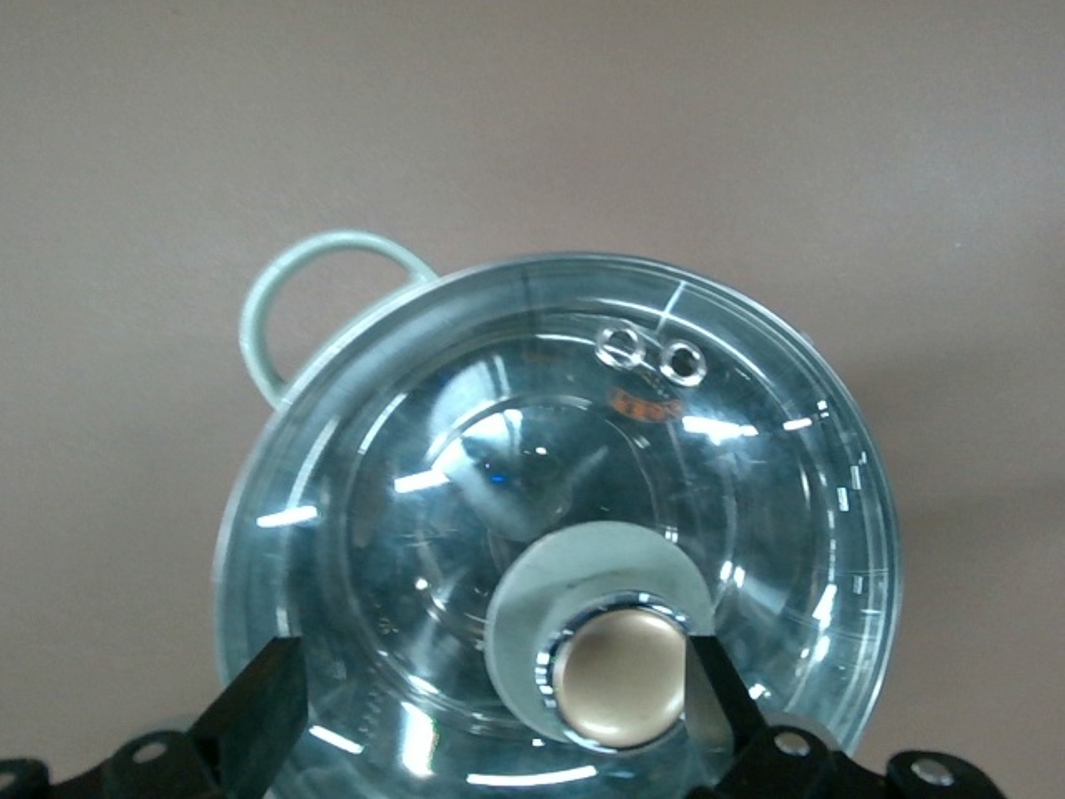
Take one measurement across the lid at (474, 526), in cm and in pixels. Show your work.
Physical span: about 22.3 cm
Edges: (223, 526), (894, 526)
Span in the image = 894 - 223 = 671 px
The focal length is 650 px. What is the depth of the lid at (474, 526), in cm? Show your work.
Depth = focal length * physical span / span in the image = 650 * 22.3 / 671 = 21.6 cm
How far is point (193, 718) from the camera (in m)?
0.34
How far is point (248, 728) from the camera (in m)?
0.12
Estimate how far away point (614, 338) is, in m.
0.21
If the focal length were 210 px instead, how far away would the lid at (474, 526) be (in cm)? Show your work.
Depth = focal length * physical span / span in the image = 210 * 22.3 / 671 = 7.0 cm
